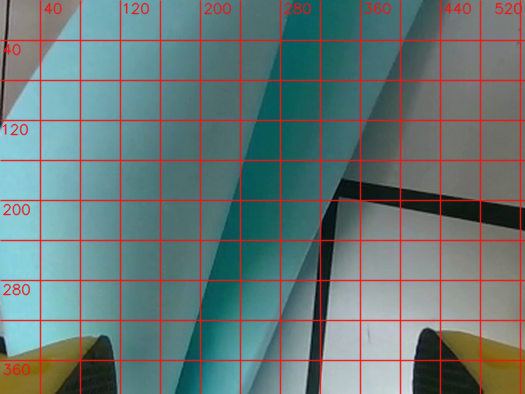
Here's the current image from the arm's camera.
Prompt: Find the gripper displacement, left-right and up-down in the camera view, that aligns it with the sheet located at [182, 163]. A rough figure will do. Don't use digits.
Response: left by two centimetres; up by two centimetres

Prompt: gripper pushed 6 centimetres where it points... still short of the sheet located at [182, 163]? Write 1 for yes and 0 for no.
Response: 0

